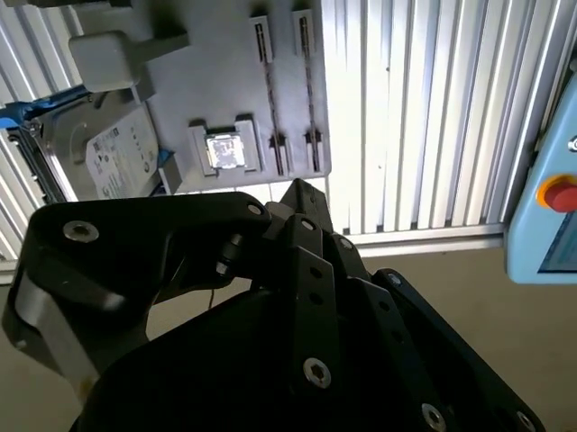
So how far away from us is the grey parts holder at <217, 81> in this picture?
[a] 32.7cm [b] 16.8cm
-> a
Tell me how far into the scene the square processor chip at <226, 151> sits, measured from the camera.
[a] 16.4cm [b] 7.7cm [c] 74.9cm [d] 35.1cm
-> d
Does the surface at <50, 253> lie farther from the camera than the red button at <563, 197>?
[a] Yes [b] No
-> b
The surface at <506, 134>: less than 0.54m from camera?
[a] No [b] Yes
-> b
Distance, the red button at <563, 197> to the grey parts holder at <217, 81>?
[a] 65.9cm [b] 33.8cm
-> b
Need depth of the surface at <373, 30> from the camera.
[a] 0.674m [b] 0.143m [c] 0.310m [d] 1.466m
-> c
